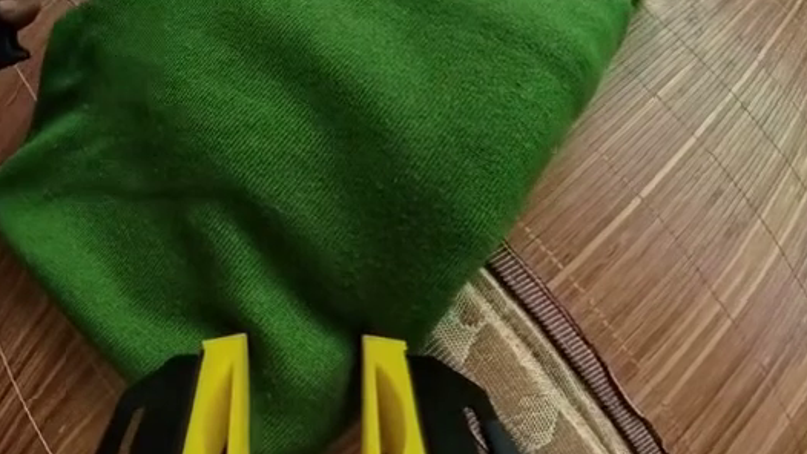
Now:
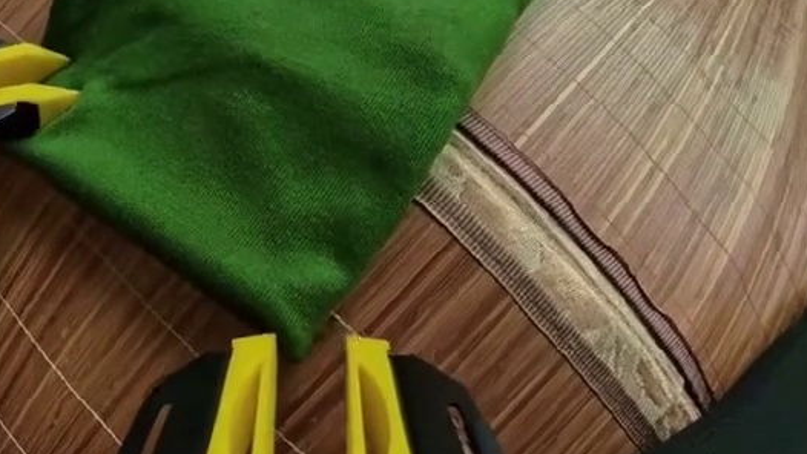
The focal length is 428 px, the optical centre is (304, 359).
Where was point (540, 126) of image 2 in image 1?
[585, 261]
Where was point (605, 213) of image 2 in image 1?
[647, 376]
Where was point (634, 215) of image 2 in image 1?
[684, 376]
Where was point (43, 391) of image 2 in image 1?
out of view
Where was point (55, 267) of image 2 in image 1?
[57, 366]
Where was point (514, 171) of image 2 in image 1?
[542, 320]
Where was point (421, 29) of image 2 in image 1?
[434, 152]
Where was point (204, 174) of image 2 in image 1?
[183, 311]
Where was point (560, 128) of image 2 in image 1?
[610, 263]
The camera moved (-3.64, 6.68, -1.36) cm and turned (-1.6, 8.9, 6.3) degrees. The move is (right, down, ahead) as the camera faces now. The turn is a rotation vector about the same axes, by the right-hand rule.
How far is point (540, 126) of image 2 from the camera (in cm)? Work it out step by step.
Same point in image 1: (585, 261)
Lens distortion: too large to triangulate
Depth ≈ 19.6 cm
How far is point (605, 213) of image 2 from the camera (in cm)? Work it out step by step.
Same point in image 1: (647, 376)
Lens distortion: too large to triangulate
Depth ≈ 19.4 cm
